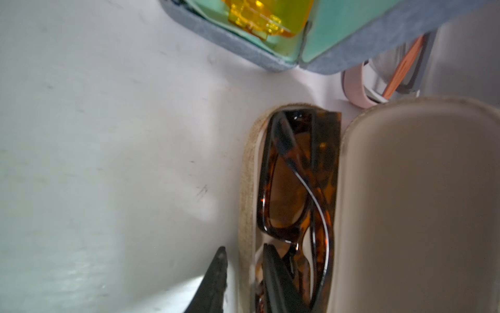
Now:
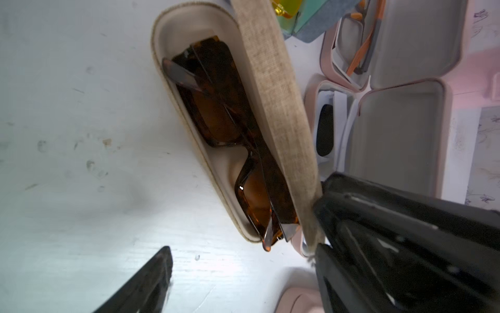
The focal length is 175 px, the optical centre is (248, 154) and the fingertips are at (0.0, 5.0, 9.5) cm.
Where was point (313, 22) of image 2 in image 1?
[339, 52]
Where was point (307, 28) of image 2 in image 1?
[326, 60]
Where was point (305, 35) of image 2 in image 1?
[323, 67]
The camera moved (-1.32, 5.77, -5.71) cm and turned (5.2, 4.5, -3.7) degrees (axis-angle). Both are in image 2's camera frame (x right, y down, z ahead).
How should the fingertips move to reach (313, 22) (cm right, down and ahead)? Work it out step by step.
In image 1: (339, 52)
Lens distortion: small, but non-square pixels can throw off triangulation
Depth by eye ≈ 12.1 cm
Right of the camera ≈ 4.5 cm
Down from the camera ≈ -8.5 cm
From the fingertips = (right, down, depth) - fingertips = (4.5, -8.5, 12.1) - (0.0, 5.0, 9.5) = (4.5, -13.5, 2.6) cm
If I closed now, would that point be between the fingertips? no
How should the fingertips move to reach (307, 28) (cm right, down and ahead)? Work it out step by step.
In image 1: (326, 60)
Lens distortion: small, but non-square pixels can throw off triangulation
Depth by eye ≈ 12.7 cm
Right of the camera ≈ 4.3 cm
Down from the camera ≈ -8.6 cm
From the fingertips = (right, down, depth) - fingertips = (4.3, -8.6, 12.7) - (0.0, 5.0, 9.5) = (4.3, -13.6, 3.2) cm
If I closed now, would that point be between the fingertips? no
